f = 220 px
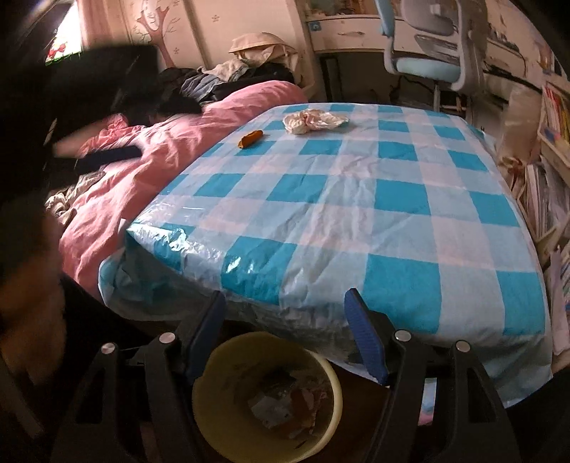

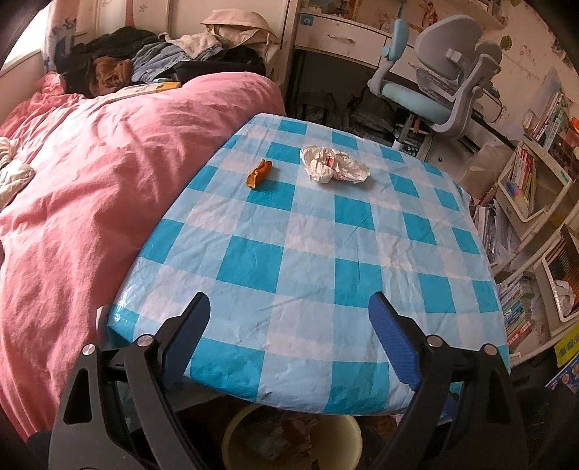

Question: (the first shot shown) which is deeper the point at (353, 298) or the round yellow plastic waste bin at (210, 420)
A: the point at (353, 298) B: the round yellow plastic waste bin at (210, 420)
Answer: B: the round yellow plastic waste bin at (210, 420)

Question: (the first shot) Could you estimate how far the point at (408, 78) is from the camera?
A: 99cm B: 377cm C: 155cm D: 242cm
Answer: A: 99cm

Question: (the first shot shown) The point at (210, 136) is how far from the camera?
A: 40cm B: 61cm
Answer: A: 40cm

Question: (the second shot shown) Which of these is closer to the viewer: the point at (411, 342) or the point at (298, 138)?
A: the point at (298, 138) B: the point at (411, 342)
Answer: B: the point at (411, 342)

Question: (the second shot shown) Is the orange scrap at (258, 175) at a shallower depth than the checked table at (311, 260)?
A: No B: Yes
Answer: A: No

